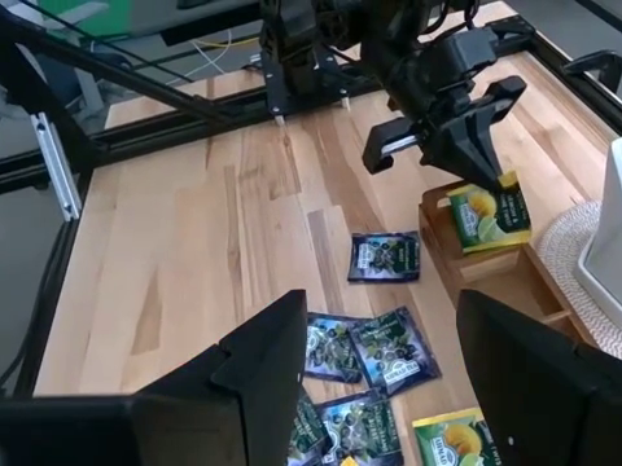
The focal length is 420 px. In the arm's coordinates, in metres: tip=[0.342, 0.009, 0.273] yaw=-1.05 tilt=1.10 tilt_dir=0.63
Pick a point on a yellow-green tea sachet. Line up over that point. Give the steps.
Yellow-green tea sachet: pixel (486, 215)
Spot straight below the gripper: below the picture
Offset right in the picture ≈ 0.077 m
Offset up in the picture ≈ 0.228 m
Picture right, in the arm's axes = (cos(yaw), sin(yaw)) = (cos(-1.05), sin(-1.05)) = (0.498, -0.867)
Picture up, in the arm's axes = (-sin(yaw), cos(yaw)) = (0.867, 0.498)
Move = offset right · picture right + offset up · picture up = 0.077 · (0.498, -0.867) + 0.228 · (0.867, 0.498) = (0.236, 0.047) m
New position = tip + move = (0.342, 0.009) + (0.236, 0.047) = (0.578, 0.056) m
Distance to move = √(0.236² + 0.047²) = 0.241 m
Lined up to begin with (within 0.02 m)? 0.241 ≥ 0.02, so no
